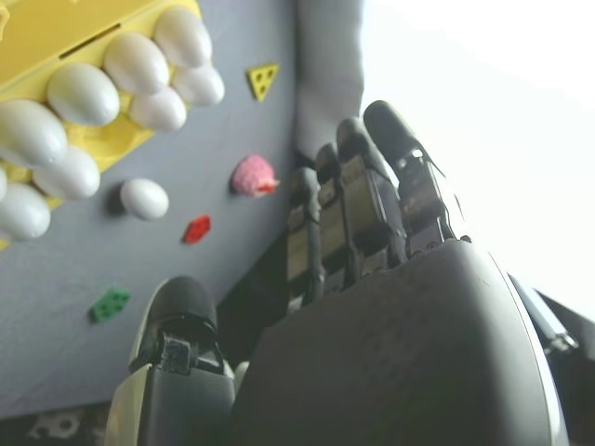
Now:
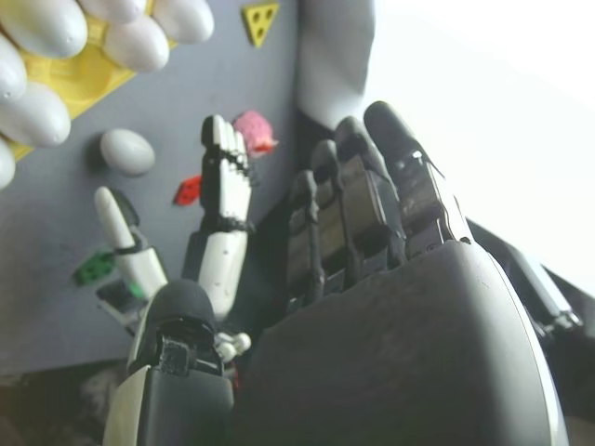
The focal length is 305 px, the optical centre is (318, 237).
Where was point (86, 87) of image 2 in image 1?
[113, 145]
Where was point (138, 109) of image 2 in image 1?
[154, 160]
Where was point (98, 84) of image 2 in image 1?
[123, 142]
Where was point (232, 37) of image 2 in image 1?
[238, 95]
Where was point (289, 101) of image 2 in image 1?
[289, 145]
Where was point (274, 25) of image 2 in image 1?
[275, 83]
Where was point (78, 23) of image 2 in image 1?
[113, 98]
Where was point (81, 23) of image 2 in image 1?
[115, 98]
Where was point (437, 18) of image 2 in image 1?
[418, 73]
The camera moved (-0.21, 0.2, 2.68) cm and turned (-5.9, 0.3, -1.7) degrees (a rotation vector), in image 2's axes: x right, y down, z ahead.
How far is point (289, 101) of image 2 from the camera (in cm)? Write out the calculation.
Match in image 1: (289, 145)
Lens distortion: small
With the camera's turn undone = (289, 145) rotated by (5.9, -0.3, 1.7) degrees = (290, 109)
Shift in y = 109 − 101 = 8 px, too small to triangulate
Depth ≈ 56.1 cm
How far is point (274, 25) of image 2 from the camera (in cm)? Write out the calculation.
Match in image 1: (275, 83)
Lens distortion: small
With the camera's turn undone = (275, 83) rotated by (5.9, -0.3, 1.7) degrees = (276, 40)
Shift in y = 40 − 25 = 15 px
Pixels from centre = 40 − 237 = -197 px
Depth = (focal length × move down − pixels from centre × move ahead) ÷ shift = (305 × 0.2 − (-197) × 2.68) ÷ 15 = (61 − (-527.96)) ÷ 15 = 588.96 ÷ 15 = 39.3 cm
